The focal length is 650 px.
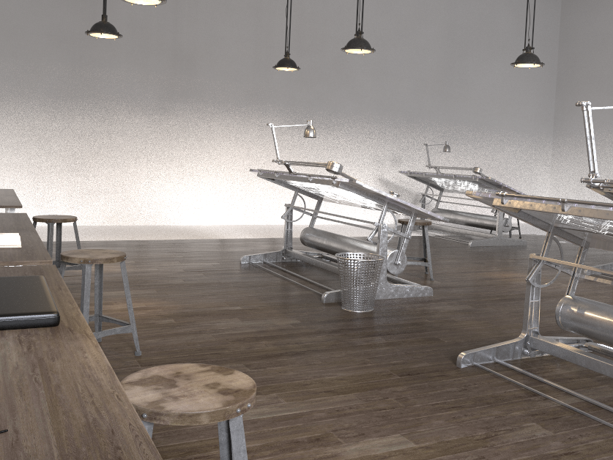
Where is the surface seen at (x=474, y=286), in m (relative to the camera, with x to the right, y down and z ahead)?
(1.46, 0.49, 5.69)

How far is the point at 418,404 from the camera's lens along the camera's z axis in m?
2.87

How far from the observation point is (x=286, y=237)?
6.49 meters

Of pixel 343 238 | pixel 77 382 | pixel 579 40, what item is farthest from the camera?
pixel 579 40

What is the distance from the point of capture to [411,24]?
10.7 m

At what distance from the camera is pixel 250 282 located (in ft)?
17.7

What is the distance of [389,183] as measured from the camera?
10.9 metres

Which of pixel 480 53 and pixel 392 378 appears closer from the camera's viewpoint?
pixel 392 378

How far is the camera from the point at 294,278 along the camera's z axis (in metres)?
5.64

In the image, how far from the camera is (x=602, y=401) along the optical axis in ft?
9.87

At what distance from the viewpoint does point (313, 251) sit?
7320mm

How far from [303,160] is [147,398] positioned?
8816 millimetres

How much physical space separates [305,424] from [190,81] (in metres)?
7.37

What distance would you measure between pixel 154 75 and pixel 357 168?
3.55 meters

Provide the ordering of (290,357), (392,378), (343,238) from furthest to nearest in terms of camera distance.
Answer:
1. (343,238)
2. (290,357)
3. (392,378)

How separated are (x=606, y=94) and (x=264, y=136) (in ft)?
20.3

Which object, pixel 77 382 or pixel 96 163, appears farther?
pixel 96 163

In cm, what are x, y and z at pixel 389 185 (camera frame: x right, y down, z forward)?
(141, -75, 1088)

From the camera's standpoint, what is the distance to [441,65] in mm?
11052

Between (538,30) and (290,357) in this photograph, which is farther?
(538,30)

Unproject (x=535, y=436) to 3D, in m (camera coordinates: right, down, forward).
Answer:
(0.90, 0.81, 2.59)

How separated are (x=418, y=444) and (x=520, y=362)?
129cm

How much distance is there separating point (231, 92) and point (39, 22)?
2.71 metres
